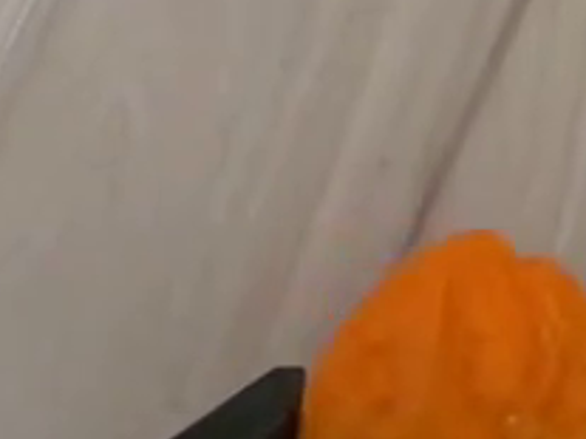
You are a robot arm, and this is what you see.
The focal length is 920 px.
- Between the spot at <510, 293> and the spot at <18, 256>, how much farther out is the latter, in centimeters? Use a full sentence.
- The spot at <18, 256> sits deeper in the scene than the spot at <510, 293>, by 4.3 centimeters.
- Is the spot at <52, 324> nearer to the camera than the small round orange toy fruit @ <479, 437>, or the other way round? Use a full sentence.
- Of the small round orange toy fruit @ <479, 437> and the spot at <52, 324>, nearest the camera position is the small round orange toy fruit @ <479, 437>.
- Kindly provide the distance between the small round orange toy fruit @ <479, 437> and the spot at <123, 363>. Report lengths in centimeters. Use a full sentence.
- The distance of the small round orange toy fruit @ <479, 437> from the spot at <123, 363> is about 5.8 centimeters.
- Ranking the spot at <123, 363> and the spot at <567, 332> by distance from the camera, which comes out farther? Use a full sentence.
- In terms of distance to the camera, between the spot at <123, 363> and the spot at <567, 332> the larger belongs to the spot at <123, 363>.
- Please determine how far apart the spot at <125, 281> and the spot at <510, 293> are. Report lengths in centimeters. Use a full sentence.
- Going straight from the spot at <125, 281> to the spot at <510, 293> covers 5.8 centimeters.
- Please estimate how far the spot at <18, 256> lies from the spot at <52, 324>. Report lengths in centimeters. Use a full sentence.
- The distance separating the spot at <18, 256> and the spot at <52, 324> is roughly 1.1 centimeters.
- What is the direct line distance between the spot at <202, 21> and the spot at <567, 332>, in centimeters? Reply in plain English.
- Straight-line distance, the spot at <202, 21> to the spot at <567, 332>: 7.2 centimeters.
